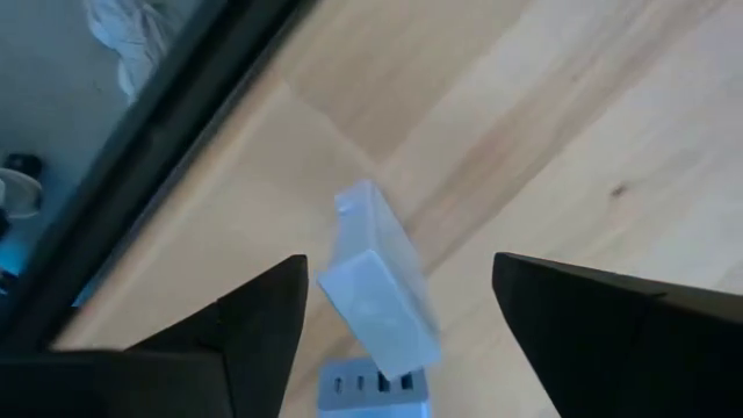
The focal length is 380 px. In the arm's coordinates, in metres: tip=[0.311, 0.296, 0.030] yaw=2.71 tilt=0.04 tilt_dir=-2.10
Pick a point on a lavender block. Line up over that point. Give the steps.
Lavender block: at (374, 289)
Where the gripper would land: (406, 271)
Gap right in the picture: about -0.010 m
Gap up in the picture: about 0.007 m (measured in the arm's xy plane; from this camera angle, the point appears below the landing spot)
Picture right, in the arm's axes = (cos(yaw), sin(yaw)) = (cos(2.71), sin(2.71)) = (-0.908, 0.418)
Picture up, in the arm's axes = (-sin(yaw), cos(yaw)) = (-0.418, -0.908)
Move = gap right * picture right + gap up * picture up = -0.010 * (-0.908, 0.418) + 0.007 * (-0.418, -0.908) = (0.006, -0.011) m
New position = tip + move = (0.311, 0.296) + (0.006, -0.011) = (0.317, 0.285) m
Distance to move = sqrt(0.006^2 + (-0.011)^2) = 0.013 m
Lined up before moving (within 0.02 m)? 0.013 < 0.02, so yes
